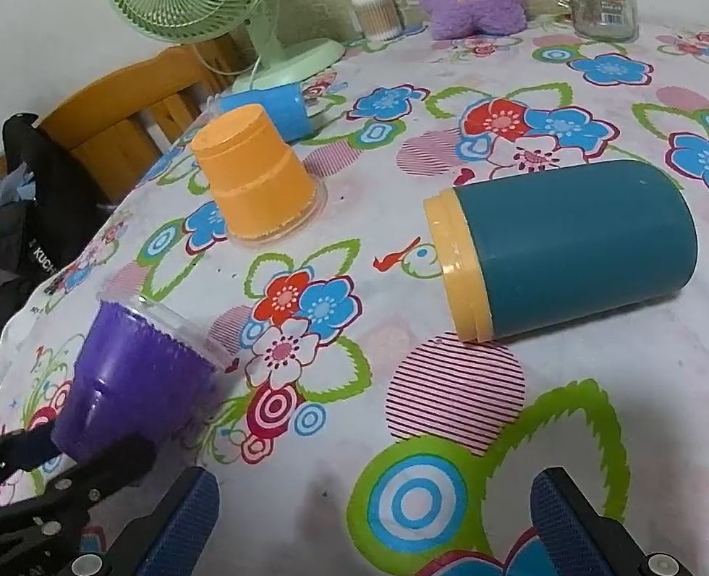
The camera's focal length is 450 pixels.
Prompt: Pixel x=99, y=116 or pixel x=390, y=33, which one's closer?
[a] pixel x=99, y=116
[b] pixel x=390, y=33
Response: b

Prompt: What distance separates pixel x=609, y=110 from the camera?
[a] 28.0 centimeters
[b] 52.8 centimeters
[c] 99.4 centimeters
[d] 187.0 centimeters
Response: a

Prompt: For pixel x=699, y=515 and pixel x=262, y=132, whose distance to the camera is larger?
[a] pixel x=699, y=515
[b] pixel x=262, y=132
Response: b

